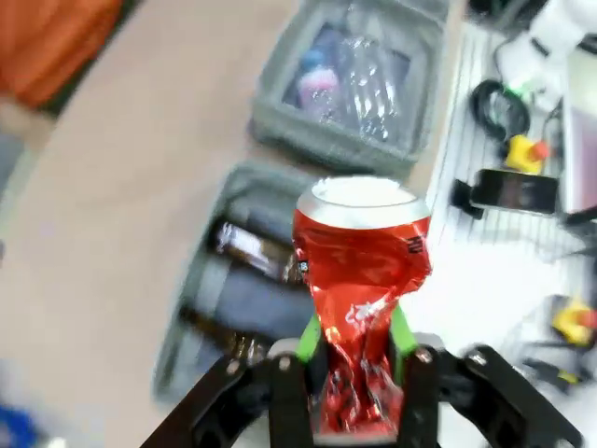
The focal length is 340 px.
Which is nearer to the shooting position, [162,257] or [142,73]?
[162,257]

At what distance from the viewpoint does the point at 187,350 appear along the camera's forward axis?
1.265ft

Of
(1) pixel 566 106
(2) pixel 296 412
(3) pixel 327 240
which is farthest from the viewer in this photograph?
(1) pixel 566 106

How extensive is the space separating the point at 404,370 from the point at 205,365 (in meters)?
0.348

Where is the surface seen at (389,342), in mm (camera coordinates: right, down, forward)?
(35, 43, 121)

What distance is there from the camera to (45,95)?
48.2 centimetres

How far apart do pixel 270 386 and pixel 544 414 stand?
8.6cm

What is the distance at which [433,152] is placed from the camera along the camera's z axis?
18.52 inches

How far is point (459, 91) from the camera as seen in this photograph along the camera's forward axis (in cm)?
66.1

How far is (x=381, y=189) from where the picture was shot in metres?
0.129

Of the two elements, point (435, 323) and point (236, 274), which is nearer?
point (236, 274)

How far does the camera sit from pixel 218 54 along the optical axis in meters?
0.485

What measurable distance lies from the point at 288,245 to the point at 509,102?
65.3 cm

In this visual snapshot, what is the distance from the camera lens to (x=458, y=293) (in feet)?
1.876

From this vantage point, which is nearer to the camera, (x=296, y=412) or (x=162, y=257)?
(x=296, y=412)

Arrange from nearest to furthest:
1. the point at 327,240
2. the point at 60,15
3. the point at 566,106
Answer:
the point at 327,240 < the point at 60,15 < the point at 566,106

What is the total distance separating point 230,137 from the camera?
1.500ft

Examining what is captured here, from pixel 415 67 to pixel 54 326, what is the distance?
0.692m

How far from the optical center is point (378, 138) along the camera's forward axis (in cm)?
46.2

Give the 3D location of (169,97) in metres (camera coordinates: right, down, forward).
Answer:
(-0.198, -0.201, 0.465)

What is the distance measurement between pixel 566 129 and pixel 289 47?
0.693 meters

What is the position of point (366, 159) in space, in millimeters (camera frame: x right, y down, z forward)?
(80, -82, 388)

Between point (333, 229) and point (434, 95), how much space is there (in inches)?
14.77
